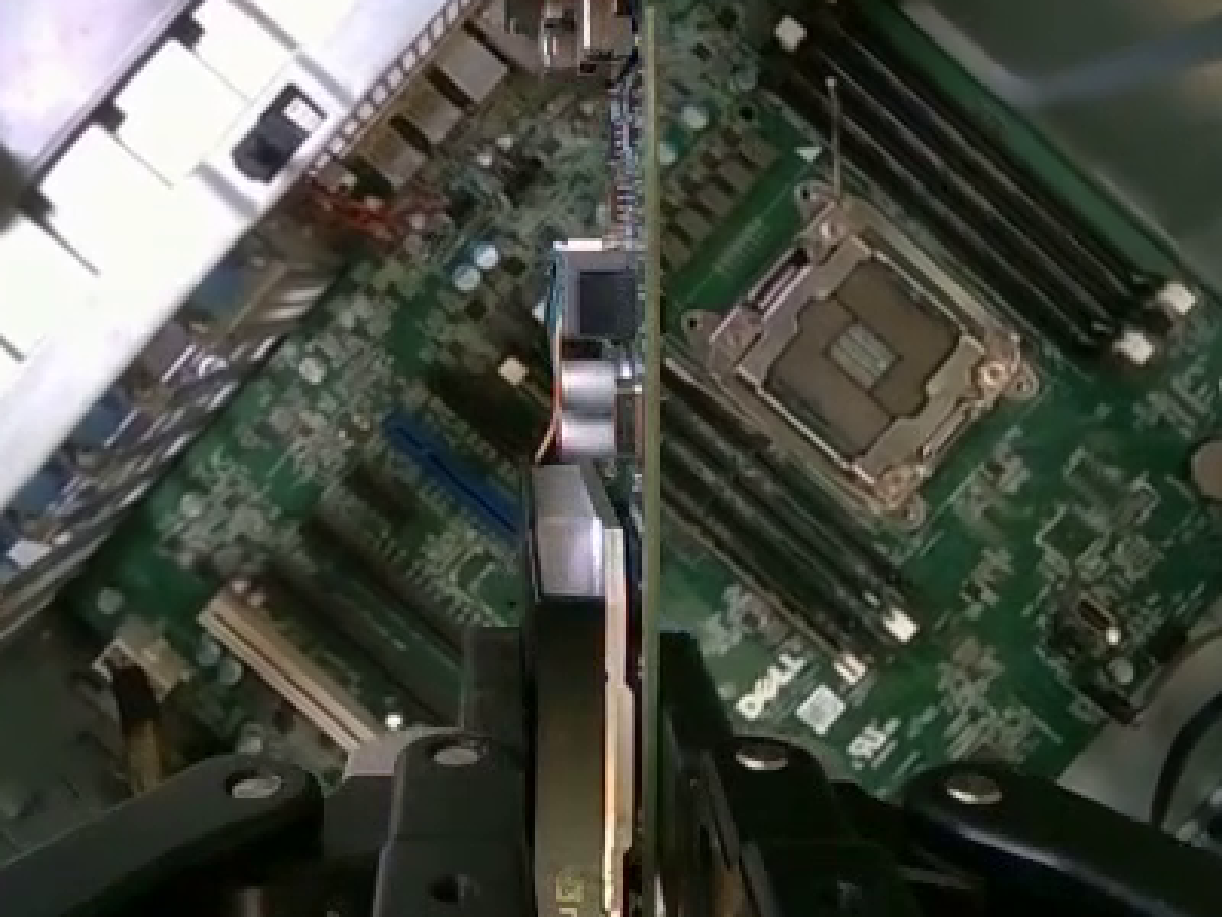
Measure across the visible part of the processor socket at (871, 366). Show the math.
True size ≈ 8.1 cm
Opposite edges: (768, 270), (951, 441)
Size in pixels = sqrt((951 - 768)^2 + (441 - 270)^2) = 250 px
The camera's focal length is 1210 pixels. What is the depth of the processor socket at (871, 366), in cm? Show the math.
Distance from the camera = focal length * true size / size in pixels = 1210 * 8.1 / 250 = 39.2 cm
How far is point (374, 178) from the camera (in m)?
0.373
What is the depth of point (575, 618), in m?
0.145
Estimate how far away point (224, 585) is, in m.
0.388
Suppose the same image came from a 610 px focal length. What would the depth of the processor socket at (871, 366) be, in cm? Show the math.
Distance from the camera = focal length * true size / size in pixels = 610 * 8.1 / 250 = 19.8 cm
